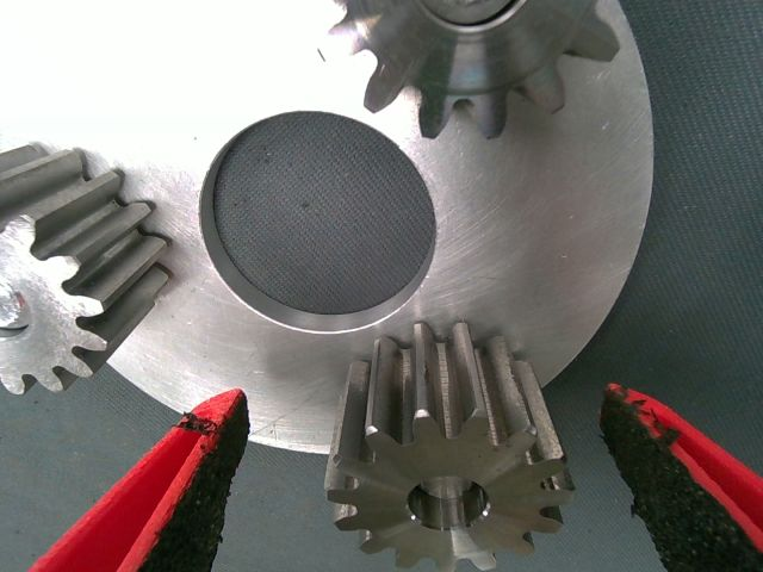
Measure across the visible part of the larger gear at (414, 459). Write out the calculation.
Physical span: about 4.6 cm
Opposite edges: (327, 492), (547, 411)
Span in the image = sqrt((547 - 327)^2 + (492 - 411)^2) = 234 px
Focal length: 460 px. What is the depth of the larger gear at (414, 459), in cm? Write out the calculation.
Distance from the camera = focal length * physical span / span in the image = 460 * 4.6 / 234 = 9.0 cm
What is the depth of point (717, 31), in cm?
8.2
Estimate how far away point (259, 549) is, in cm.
15.9
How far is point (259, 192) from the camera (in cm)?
9.8
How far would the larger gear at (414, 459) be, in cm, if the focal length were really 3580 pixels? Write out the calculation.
Distance from the camera = focal length * physical span / span in the image = 3580 * 4.6 / 234 = 70.4 cm
